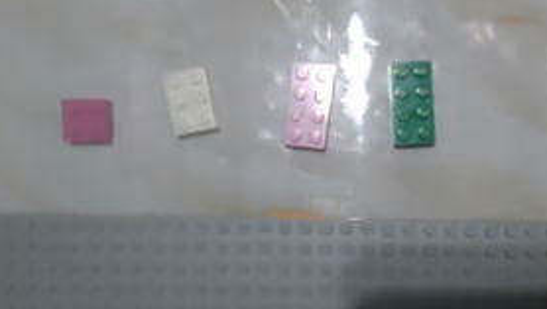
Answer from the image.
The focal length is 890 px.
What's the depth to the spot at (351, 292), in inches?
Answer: The spot at (351, 292) sits about 13.4 in away.
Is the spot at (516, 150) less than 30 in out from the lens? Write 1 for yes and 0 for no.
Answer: 1
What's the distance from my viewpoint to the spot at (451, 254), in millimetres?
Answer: Its depth is about 338 mm.
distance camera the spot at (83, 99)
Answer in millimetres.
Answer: I'd say 346 mm.
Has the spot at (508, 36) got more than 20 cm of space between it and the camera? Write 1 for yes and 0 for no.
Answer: 1
